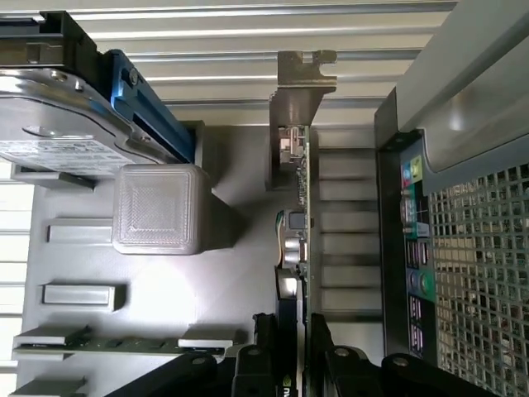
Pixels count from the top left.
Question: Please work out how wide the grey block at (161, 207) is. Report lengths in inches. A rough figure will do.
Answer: ~1 inch

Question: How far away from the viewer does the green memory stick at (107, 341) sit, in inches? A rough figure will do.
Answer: ~9 inches

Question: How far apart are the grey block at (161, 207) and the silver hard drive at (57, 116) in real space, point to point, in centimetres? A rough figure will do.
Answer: ~6 centimetres

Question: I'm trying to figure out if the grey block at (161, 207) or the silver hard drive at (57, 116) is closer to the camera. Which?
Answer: the grey block

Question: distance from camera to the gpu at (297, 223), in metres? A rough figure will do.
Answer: ~0.14 metres

